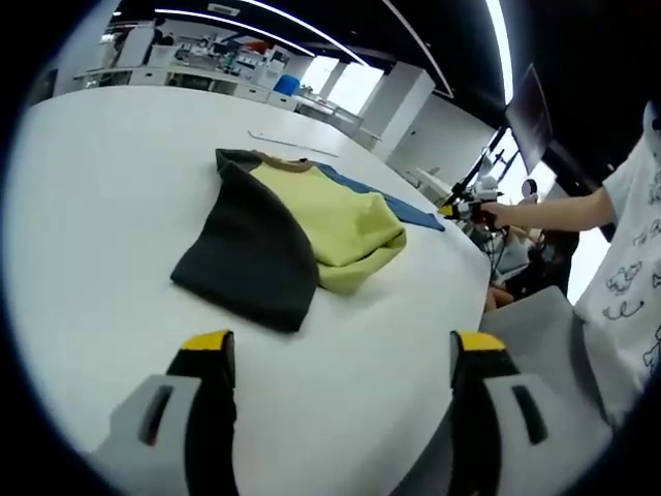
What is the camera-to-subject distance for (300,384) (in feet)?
0.403

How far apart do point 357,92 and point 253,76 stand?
155.91 inches

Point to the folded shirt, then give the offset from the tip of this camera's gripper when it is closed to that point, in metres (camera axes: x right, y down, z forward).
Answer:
[294,234], offset (-0.040, -0.060, 0.081)

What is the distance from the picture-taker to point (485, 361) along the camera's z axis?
0.069 m

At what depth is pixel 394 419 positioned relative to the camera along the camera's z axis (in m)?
0.127

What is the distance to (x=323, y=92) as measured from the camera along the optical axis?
544.6cm

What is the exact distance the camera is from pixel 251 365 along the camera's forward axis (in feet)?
0.385

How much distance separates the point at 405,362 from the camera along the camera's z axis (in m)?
0.180

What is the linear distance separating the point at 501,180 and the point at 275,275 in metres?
2.090

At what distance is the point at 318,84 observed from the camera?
5.468 metres

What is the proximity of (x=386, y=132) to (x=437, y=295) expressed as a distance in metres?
4.633

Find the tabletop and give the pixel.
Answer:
(93, 207)

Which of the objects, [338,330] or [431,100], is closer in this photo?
[338,330]

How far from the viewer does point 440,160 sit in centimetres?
453.5

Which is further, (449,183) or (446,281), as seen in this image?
(449,183)

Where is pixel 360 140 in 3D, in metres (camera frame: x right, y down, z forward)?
(0.396, -1.946, 3.762)

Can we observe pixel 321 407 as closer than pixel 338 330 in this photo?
Yes

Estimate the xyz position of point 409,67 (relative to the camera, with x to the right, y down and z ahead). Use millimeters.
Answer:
(1504, -3803, 3389)

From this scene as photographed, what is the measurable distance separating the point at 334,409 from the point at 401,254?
270 mm
